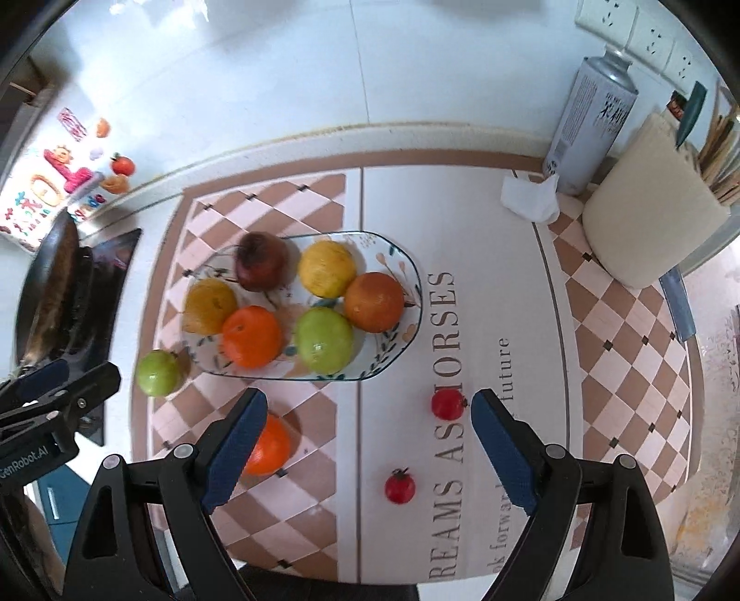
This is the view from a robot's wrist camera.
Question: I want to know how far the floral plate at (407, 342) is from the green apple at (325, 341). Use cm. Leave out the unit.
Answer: 7.5

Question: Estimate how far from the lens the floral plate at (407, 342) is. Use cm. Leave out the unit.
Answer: 25.8

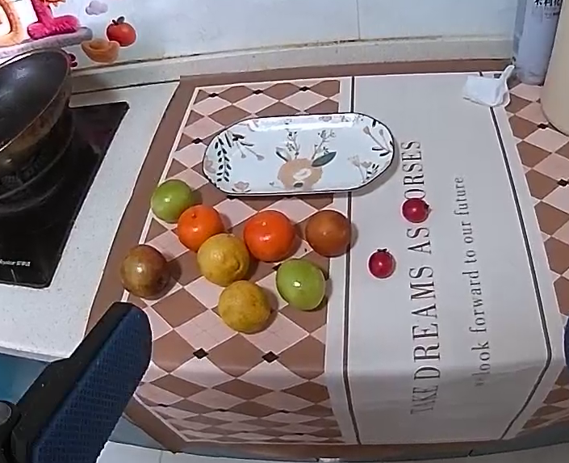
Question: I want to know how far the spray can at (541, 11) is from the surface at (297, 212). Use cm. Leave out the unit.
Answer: 48.8

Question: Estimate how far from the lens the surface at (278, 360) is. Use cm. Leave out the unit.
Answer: 54.8

